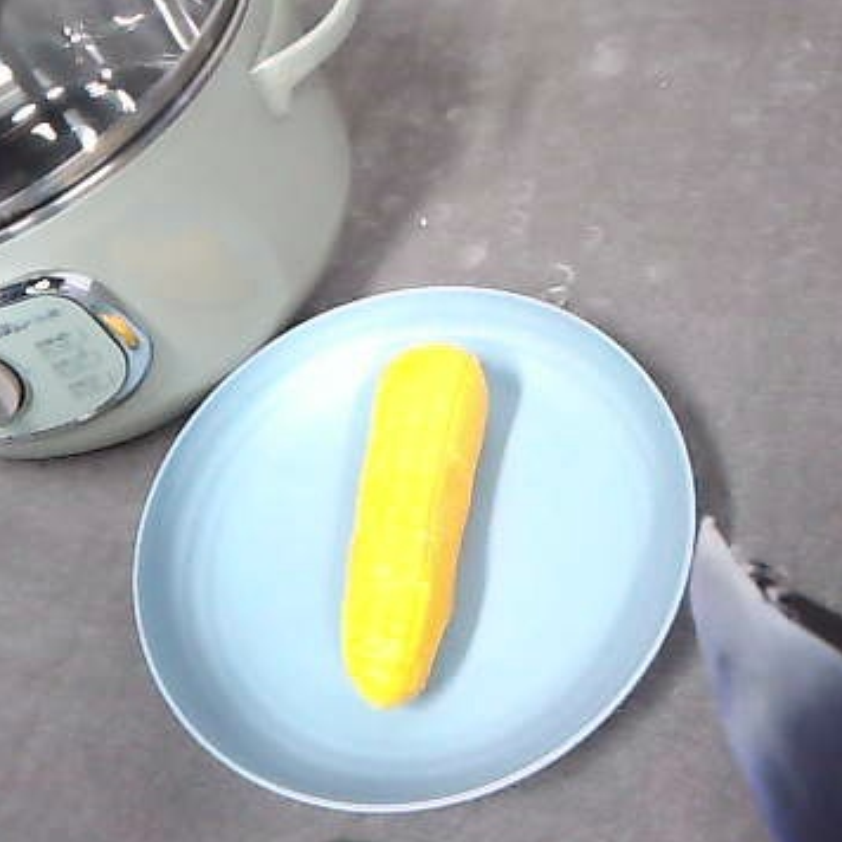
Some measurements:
(1) In a depth map coloured red for near and blue for far, would the lid near <34, 46> be bluer than the corn near <415, 514>?
1: no
2: yes
Solution: 2
(2) If the picture loses rows of pixels from its top, does the lid near <34, 46> outlast the steamer near <244, 206>?
1: yes
2: no
Solution: 2
(3) Looking from the camera, where would a wedge on the lid near <34, 46> stop it from drifting sideways into the steamer near <244, 206>, right or left?
1: left
2: right
Solution: 2
(4) With image rows numbered from the top starting at zero, is the row number of the corn near <415, 514> larger than that of the steamer near <244, 206>?
1: no
2: yes
Solution: 2
(5) If this photo were rotated 90 degrees clockwise, would the corn near <415, 514> end up below or above the lid near <34, 46>?
1: above
2: below
Solution: 2
(6) A tight bounding box around the corn near <415, 514> must grow to also include the steamer near <244, 206>. Which side edge has to be pushed outward, the right or left one?
1: left
2: right
Solution: 1
